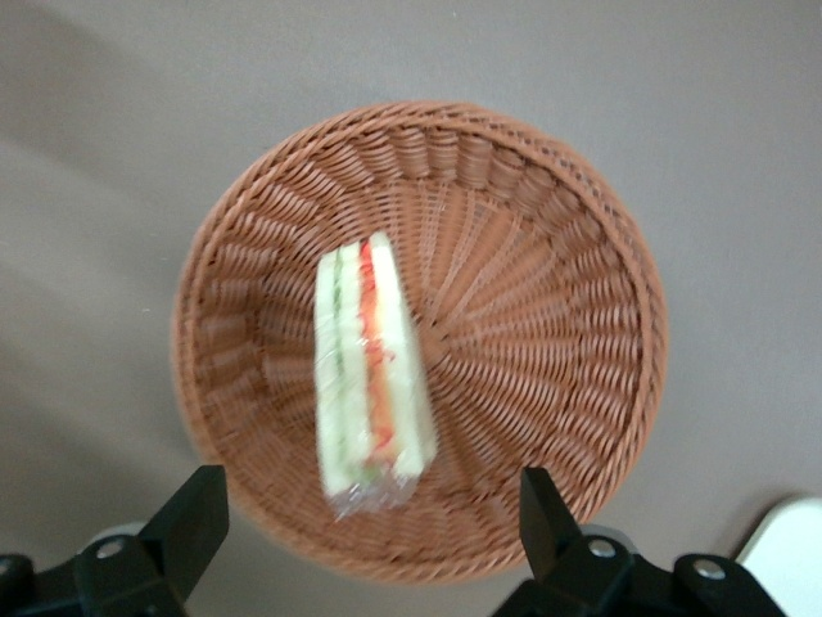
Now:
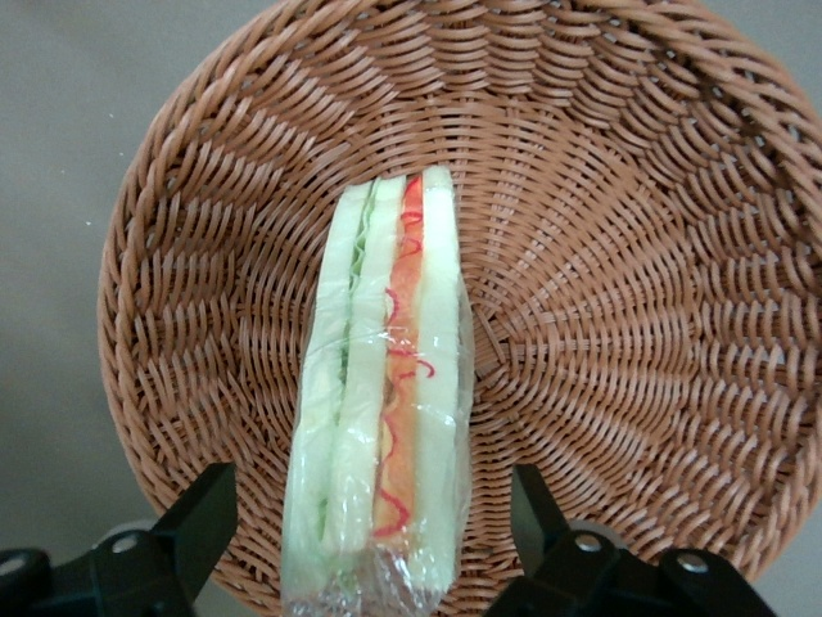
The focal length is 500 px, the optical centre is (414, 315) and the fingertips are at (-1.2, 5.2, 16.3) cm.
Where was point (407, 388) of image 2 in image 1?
[379, 369]
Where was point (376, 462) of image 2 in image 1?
[368, 413]
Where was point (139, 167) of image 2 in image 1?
[190, 266]
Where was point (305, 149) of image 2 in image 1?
[290, 235]
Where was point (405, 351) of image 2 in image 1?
[375, 348]
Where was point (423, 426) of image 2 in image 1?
[392, 387]
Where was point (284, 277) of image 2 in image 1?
[289, 322]
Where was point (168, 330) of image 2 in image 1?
[218, 371]
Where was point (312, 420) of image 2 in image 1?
[326, 398]
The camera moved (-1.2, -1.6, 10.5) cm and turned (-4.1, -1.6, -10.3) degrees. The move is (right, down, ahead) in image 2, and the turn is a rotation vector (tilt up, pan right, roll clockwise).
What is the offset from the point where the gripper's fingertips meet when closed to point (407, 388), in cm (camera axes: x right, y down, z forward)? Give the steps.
Same point in image 1: (379, 369)
Lens distortion: small
With the camera's turn undone = (379, 369) rotated by (4.1, 1.6, 10.3) degrees = (387, 327)
Parallax in y = 327 - 388 = -61 px
Pixels from centre = 327 - 315 = 12 px
Depth = (focal length * move down - pixels from centre * move ahead) / parallax = (500 * (-1.6) - 12 * 10.5) / (-61) = (-800 - 126) / (-61) = -926 / (-61) = 15.2 cm
Right of the camera = (x - centre x) * depth / focal length = (407 - 414) * 15.2 / 500 = -0.2 cm
Down from the camera = (y - centre y) * depth / focal length = (388 - 315) * 15.2 / 500 = 2.2 cm
From the fingertips = (right, down, depth) - fingertips = (-0.2, 2.2, 15.2) - (-1.2, 5.2, 16.3) = (1.0, -3.0, -1.1) cm
Between the fingers? no
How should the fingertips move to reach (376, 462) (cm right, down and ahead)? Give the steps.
Same point in image 1: (368, 413)
Lens distortion: small
With the camera's turn undone = (368, 413) rotated by (4.1, 1.6, 10.3) degrees = (369, 368)
Parallax in y = 368 - 462 = -94 px
Pixels from centre = 368 - 315 = 53 px
Depth = (focal length * move down - pixels from centre * move ahead) / parallax = (500 * (-1.6) - 53 * 10.5) / (-94) = (-800 - 556.5) / (-94) = -1356.5 / (-94) = 14.4 cm
Right of the camera = (x - centre x) * depth / focal length = (376 - 414) * 14.4 / 500 = -1.1 cm
Down from the camera = (y - centre y) * depth / focal length = (462 - 315) * 14.4 / 500 = 4.2 cm
From the fingertips = (right, down, depth) - fingertips = (-1.1, 4.2, 14.4) - (-1.2, 5.2, 16.3) = (0.1, -1.0, -1.9) cm
Between the fingers? maybe
